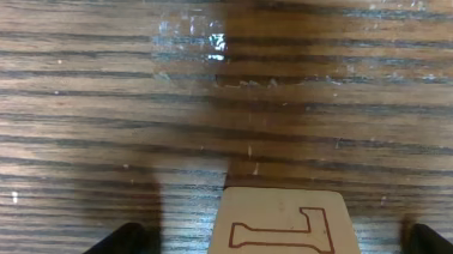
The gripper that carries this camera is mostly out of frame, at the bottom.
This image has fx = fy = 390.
Q1. What is the fingertip distance to the reddish drawing at (x=246, y=235)?
[A] 2 centimetres
[B] 4 centimetres
[C] 9 centimetres
A1. A

